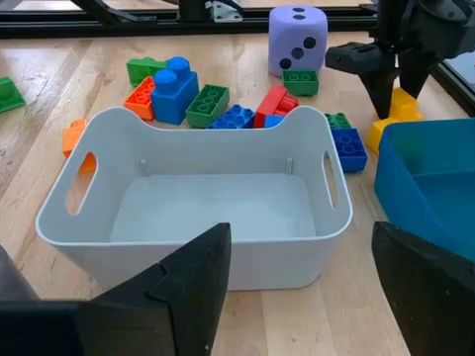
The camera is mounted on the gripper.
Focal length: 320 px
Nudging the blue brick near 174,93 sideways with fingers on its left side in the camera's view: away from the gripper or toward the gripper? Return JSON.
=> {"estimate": "toward the gripper"}
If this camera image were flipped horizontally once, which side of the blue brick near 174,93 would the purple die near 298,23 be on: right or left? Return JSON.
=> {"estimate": "left"}
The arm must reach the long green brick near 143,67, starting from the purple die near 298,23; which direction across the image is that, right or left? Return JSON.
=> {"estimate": "left"}
